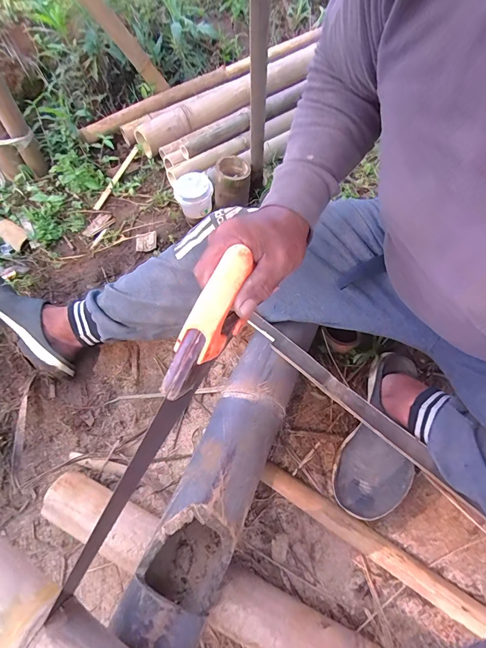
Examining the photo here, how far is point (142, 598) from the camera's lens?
35.4 centimetres

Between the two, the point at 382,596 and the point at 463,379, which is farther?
the point at 382,596

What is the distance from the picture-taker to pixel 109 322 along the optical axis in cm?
60.5

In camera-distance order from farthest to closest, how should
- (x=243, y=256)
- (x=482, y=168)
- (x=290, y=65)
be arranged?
(x=290, y=65)
(x=243, y=256)
(x=482, y=168)

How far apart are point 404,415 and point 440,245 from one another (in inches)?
11.84

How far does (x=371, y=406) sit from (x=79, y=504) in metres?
0.44

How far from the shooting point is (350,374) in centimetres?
61.8

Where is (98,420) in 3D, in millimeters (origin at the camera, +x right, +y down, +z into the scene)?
(-262, 174, 607)

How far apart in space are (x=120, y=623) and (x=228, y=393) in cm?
27.3

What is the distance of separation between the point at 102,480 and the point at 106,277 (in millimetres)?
443

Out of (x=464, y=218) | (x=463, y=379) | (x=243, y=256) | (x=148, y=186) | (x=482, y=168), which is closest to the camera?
(x=482, y=168)

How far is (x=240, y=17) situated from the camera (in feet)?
3.70

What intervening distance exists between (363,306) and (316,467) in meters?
0.28

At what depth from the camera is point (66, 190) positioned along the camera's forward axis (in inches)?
35.25

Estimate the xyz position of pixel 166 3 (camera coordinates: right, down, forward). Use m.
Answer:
(-0.218, -0.916, 0.960)

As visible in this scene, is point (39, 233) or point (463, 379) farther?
point (39, 233)

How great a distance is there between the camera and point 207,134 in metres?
0.89

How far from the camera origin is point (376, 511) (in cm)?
48.5

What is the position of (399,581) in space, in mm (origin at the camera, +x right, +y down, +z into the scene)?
(218, 358, 467)

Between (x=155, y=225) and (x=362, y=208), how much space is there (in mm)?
533

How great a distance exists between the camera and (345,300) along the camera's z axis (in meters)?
0.47

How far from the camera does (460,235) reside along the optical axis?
22.9 cm

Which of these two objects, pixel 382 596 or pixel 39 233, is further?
pixel 39 233
